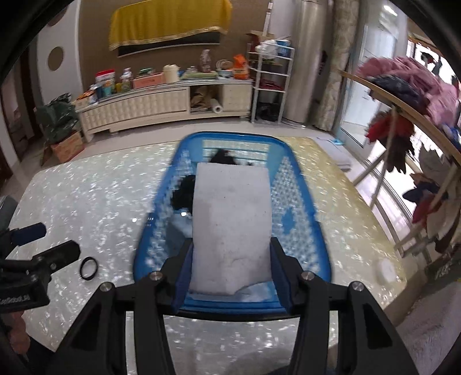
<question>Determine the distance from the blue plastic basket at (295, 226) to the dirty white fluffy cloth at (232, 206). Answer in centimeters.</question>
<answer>13.5 centimeters</answer>
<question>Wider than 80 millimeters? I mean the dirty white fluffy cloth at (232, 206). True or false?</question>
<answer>False</answer>
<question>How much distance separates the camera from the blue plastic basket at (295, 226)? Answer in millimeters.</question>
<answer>220 millimeters</answer>
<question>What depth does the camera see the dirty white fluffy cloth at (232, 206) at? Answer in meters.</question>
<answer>0.119 meters</answer>
